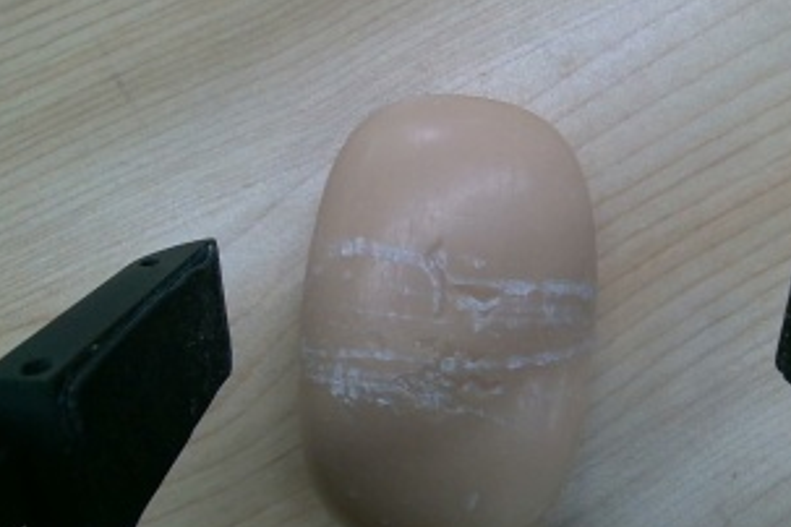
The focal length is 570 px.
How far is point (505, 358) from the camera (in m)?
0.10
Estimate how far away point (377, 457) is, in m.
0.10
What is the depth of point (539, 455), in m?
0.10
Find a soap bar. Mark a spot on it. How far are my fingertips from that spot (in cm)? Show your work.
Where the fingertips would meet: at (494, 260), depth: about 11.2 cm
Soap bar: at (450, 298), depth: about 10.2 cm
Ahead = object depth - fingertip depth = 10.2 - 11.2 = -1.0 cm
Right of the fingertips: about -0.9 cm
Down from the fingertips: about 0.7 cm
Straight-line distance = sqrt(ahead^2 + right^2 + down^2) = sqrt((-1.0)^2 + (-0.9)^2 + 0.7^2) = 1.5 cm
